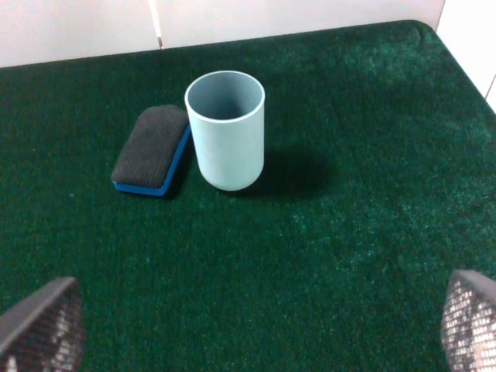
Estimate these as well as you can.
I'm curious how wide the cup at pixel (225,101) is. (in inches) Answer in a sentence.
The width of the cup at pixel (225,101) is 2.6 in.
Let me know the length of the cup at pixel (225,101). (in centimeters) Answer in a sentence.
The overall length of the cup at pixel (225,101) works out to 11.6 cm.
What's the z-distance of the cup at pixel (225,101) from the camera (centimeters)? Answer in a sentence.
The distance from the camera to the cup at pixel (225,101) is 46.8 cm.
